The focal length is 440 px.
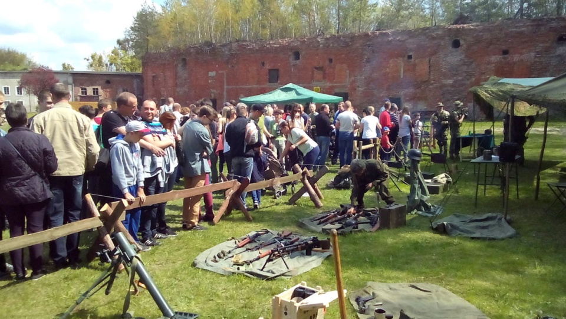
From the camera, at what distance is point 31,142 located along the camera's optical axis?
4336 mm

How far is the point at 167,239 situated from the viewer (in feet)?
19.8

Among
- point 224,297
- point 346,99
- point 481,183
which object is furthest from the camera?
point 346,99

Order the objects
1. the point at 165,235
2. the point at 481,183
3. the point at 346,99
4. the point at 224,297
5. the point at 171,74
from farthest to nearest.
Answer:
1. the point at 171,74
2. the point at 346,99
3. the point at 481,183
4. the point at 165,235
5. the point at 224,297

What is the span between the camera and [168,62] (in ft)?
114

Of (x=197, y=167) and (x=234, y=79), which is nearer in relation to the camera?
(x=197, y=167)

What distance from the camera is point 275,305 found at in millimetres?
3076

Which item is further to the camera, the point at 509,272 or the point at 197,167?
the point at 197,167

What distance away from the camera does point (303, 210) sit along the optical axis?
776cm

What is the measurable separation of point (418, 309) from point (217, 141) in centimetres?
639

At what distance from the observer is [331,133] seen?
11.8 meters

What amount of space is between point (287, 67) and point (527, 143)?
17.0 m

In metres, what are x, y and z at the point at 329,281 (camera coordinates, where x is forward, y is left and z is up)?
(4.65, -0.49, -1.29)

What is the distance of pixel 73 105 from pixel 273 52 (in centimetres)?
1651

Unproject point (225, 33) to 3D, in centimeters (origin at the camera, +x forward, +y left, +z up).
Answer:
(3612, 471, 1033)

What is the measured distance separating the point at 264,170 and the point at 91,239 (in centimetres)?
340

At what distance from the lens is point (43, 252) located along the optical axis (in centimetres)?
564

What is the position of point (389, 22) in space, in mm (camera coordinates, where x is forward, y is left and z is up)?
(39250, -9469, 12223)

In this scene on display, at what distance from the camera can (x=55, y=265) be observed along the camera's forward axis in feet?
16.2

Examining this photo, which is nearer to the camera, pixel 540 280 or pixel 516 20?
pixel 540 280

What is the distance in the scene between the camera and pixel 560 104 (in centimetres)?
660

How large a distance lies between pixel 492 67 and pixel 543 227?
2101 cm

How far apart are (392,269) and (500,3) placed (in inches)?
1477
